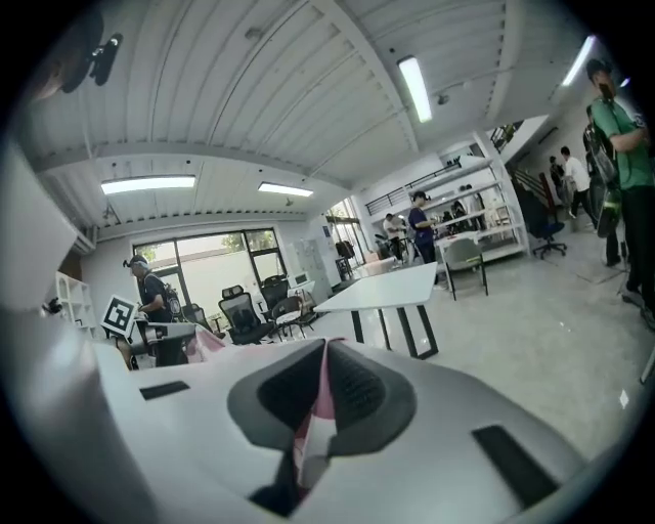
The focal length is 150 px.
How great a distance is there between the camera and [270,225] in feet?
13.971

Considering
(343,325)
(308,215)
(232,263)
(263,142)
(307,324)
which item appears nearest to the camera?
(263,142)

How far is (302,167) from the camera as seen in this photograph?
2648 mm

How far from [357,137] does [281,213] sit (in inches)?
116.58

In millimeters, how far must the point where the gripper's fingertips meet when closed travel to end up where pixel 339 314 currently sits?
3054

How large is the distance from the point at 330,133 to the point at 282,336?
354.0 centimetres

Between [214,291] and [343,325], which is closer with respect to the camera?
[343,325]

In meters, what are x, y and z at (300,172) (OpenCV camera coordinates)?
(-0.532, -1.663, 2.581)

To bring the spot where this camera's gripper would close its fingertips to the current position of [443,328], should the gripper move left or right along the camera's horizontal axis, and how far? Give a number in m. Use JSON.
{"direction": "right", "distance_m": 1.279}

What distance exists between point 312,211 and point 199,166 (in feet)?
11.711

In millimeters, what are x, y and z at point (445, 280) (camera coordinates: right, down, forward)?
(2163, 345, 2453)

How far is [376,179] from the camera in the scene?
3.582 m

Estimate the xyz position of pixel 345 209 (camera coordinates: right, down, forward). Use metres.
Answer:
(0.654, -2.149, 6.010)

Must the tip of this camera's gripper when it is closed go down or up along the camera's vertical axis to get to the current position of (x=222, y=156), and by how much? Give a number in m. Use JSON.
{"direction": "up", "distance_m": 1.423}

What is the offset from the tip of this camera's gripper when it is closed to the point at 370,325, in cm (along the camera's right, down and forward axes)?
(61.2, 87.0, 199.0)

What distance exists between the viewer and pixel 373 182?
3.649 meters

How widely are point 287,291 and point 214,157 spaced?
2.381m

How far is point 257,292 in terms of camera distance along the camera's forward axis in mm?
3185

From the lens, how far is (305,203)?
4330 mm

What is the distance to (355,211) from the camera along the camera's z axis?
6.103 m

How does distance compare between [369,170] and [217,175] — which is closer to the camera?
[217,175]

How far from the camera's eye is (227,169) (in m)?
1.942

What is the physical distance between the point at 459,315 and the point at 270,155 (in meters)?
3.442

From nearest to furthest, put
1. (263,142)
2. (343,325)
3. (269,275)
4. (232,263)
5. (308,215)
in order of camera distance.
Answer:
(263,142), (343,325), (232,263), (269,275), (308,215)

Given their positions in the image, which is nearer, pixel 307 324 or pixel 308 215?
pixel 307 324

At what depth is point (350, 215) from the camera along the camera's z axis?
604.7cm

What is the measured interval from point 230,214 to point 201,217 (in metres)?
0.692
